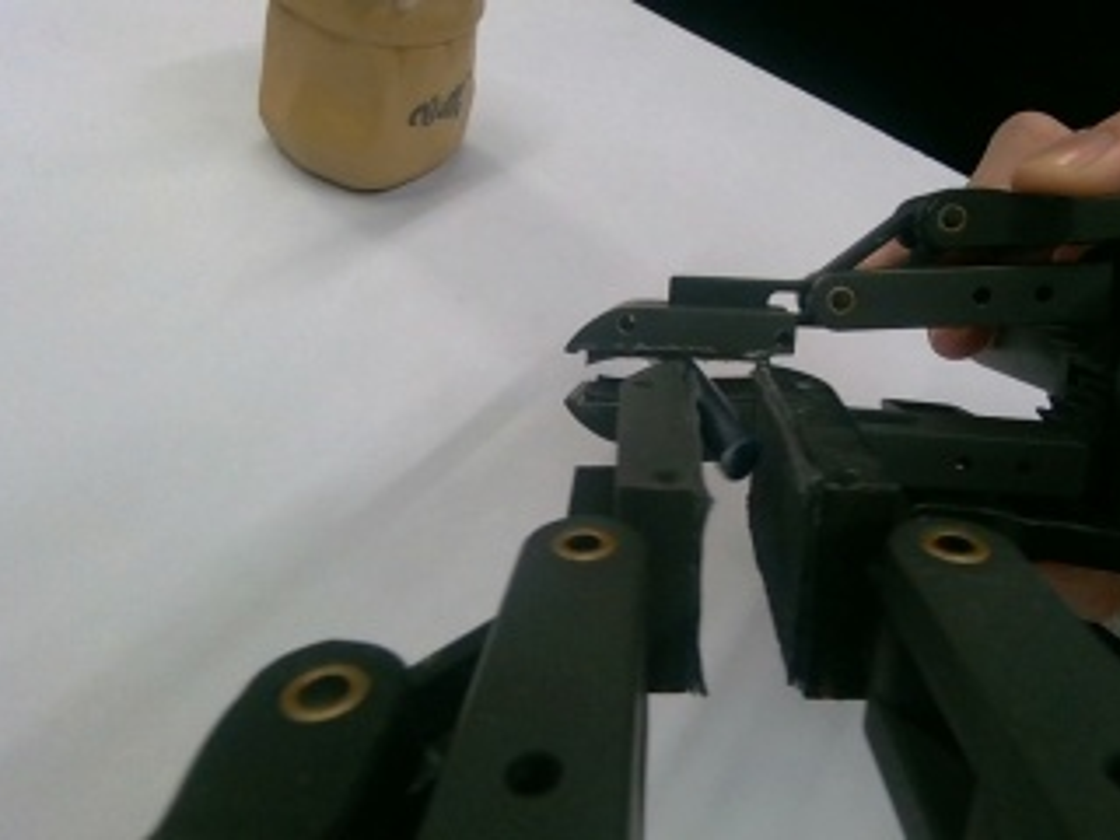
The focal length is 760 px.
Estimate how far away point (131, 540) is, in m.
0.191
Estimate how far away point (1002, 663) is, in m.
0.058
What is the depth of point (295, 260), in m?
0.269
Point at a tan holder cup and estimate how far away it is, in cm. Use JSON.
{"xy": [369, 61], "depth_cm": 26.5}
